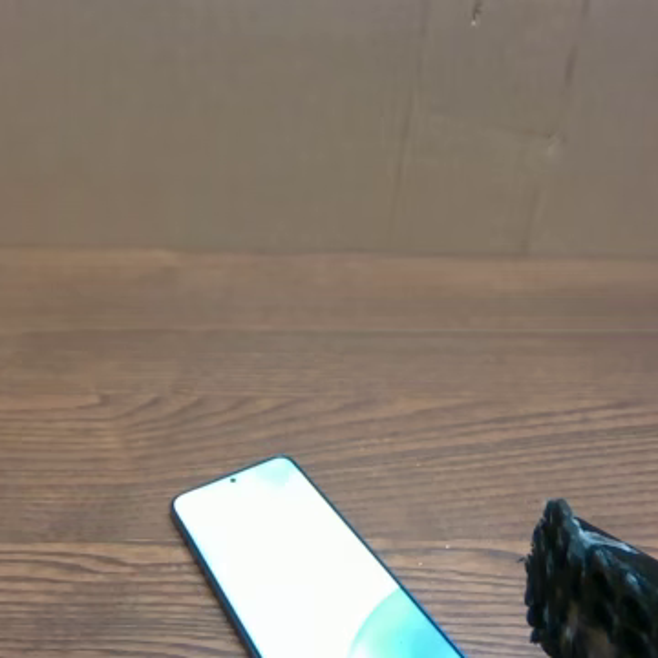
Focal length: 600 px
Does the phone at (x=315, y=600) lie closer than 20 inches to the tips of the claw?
yes
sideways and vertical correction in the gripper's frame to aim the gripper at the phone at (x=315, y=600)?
1.0 inches right, 5.9 inches down
